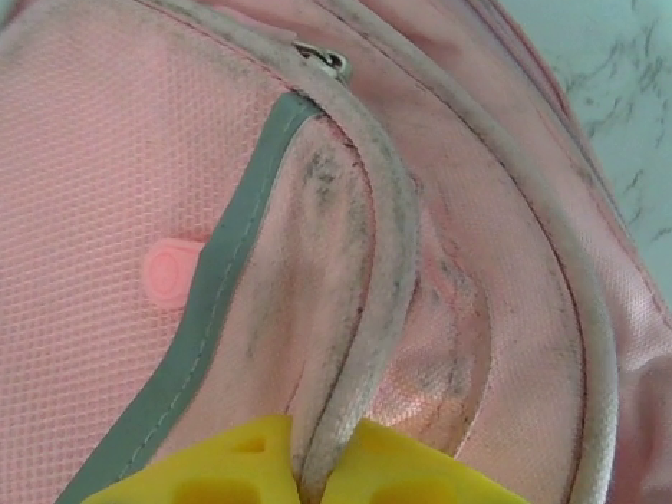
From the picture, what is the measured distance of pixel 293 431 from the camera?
82 millimetres

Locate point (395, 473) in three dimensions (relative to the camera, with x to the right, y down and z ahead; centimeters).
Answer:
(0.8, 2.9, 7.2)

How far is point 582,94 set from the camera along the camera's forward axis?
216 mm

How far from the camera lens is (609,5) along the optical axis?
0.220 m

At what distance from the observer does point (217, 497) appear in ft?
0.229

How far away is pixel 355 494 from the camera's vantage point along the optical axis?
0.068 metres

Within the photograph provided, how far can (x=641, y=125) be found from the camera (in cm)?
21.4

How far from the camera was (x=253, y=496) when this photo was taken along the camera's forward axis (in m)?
0.069

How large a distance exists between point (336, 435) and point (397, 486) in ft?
0.042

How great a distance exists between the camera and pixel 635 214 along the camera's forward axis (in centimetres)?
21.0

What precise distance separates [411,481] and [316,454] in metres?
0.013

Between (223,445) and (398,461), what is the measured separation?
0.080ft

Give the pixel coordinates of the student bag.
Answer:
(61, 220)

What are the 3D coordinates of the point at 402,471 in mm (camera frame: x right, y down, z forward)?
(9, 28, 72)
